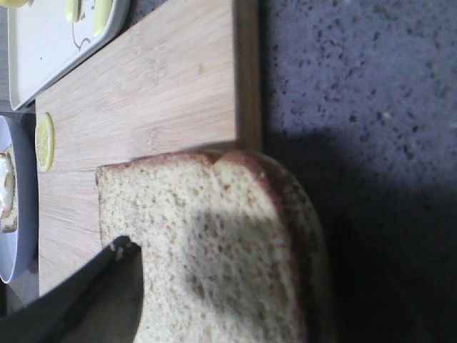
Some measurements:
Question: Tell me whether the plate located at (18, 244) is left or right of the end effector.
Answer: It's left for the plate located at (18, 244).

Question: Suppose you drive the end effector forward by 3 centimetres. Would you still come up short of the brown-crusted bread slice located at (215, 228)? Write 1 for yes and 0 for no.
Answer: 0

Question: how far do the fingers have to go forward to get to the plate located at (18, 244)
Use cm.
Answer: 25.8 centimetres in the pointing direction.

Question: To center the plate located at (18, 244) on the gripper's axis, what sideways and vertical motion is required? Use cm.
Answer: Move 25.0 centimetres left and 16.6 centimetres down.

